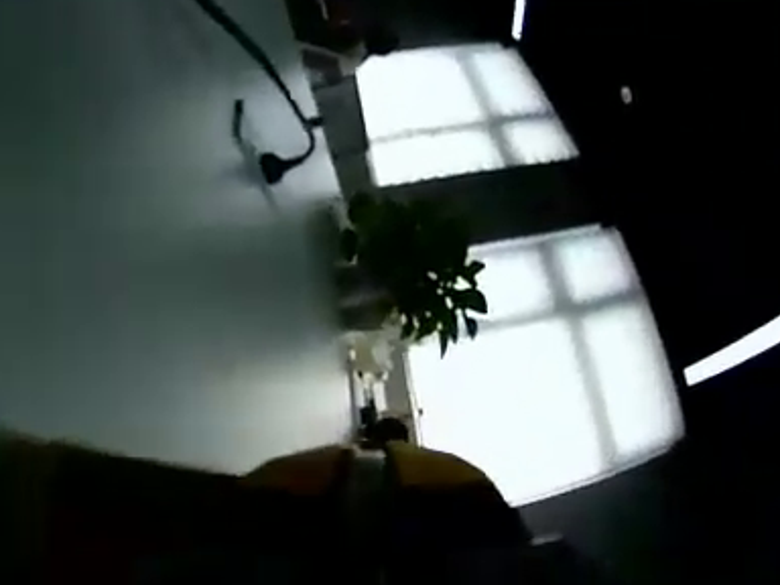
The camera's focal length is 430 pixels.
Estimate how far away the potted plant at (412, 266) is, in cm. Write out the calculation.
Actual size ≈ 27.9 cm
Edge pixels: (376, 291), (466, 231)
Size in the image = sqrt((466 - 376)^2 + (291 - 231)^2) = 108 px
Depth = focal length * actual size / size in the image = 430 * 27.9 / 108 = 111.1 cm
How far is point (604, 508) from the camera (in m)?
2.096
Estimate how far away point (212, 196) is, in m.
0.278
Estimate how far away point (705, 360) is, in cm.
189.5
